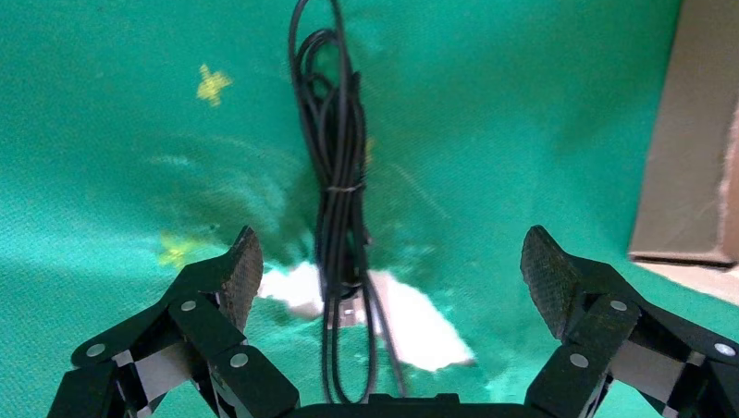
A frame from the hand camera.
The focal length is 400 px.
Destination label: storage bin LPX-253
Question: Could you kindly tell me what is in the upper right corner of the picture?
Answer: It appears to be part of a brown cardboard box.

Question: What's the z-distance of the point at column 429, row 290 from the camera in cm?
Answer: 22.1 cm

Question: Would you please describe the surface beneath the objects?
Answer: It is a green fabric-like surface with some yellow marks and an irregular white patch.

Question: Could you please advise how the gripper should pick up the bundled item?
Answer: Please close the jaws gently around the middle of the bundle so that the loose loops don't snag.

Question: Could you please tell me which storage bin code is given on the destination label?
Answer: The storage bin code given is LPX-253.

